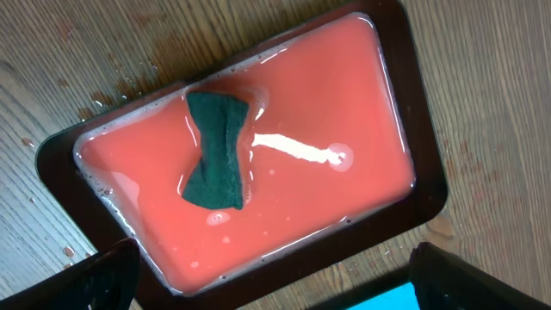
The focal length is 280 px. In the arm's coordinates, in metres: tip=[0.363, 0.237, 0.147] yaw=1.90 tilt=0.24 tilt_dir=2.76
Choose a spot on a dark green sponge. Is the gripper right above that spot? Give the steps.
Dark green sponge: pixel (216, 150)
Where the gripper would land: (249, 149)
Error right in the image ≈ -0.025 m
Error up in the image ≈ 0.007 m
Image right, in the arm's axes = (cos(yaw), sin(yaw)) = (cos(1.90), sin(1.90)) = (-0.323, 0.946)
Image up, in the arm's axes = (-sin(yaw), cos(yaw)) = (-0.946, -0.323)
Move = error right × image right + error up × image up = -0.025 × (-0.323, 0.946) + 0.007 × (-0.946, -0.323) = (0.001, -0.026) m
New position = tip + move = (0.363, 0.237) + (0.001, -0.026) = (0.364, 0.211) m
Length of the move = √(0.001² + (-0.026)²) = 0.026 m
Lined up (within 0.02 m)? 0.026 ≥ 0.02, so no
